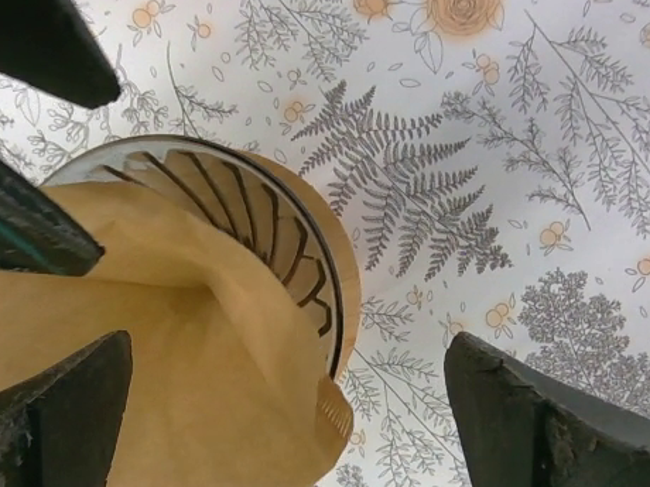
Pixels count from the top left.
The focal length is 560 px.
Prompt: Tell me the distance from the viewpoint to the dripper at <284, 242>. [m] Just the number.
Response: 0.166

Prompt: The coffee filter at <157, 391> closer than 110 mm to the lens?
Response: No.

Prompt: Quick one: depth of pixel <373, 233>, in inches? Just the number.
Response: 14.0

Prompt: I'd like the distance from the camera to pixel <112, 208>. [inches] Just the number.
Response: 5.7

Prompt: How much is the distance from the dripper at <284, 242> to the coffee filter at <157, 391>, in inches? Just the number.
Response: 2.7

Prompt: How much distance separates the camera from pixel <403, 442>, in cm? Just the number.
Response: 35.6

